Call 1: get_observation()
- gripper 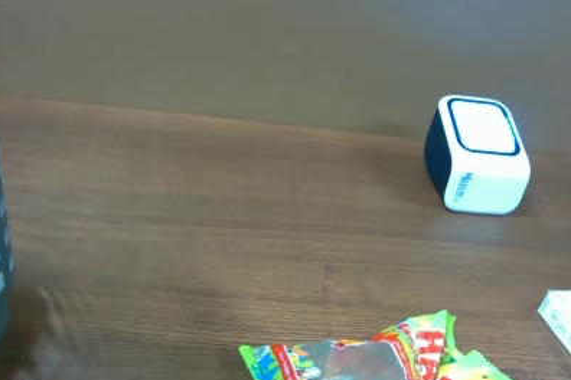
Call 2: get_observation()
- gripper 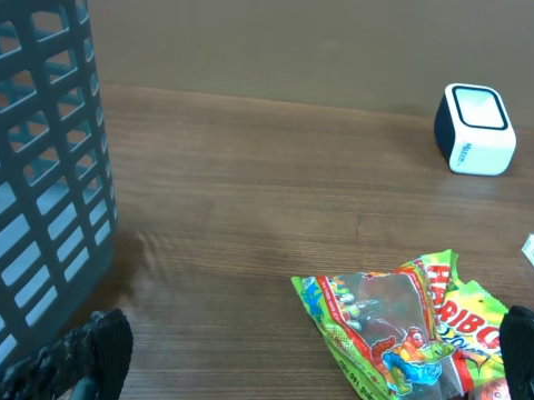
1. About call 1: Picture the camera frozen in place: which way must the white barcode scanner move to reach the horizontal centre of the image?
Left.
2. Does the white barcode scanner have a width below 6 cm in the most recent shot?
No.
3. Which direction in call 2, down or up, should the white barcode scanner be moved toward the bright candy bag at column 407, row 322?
Down.
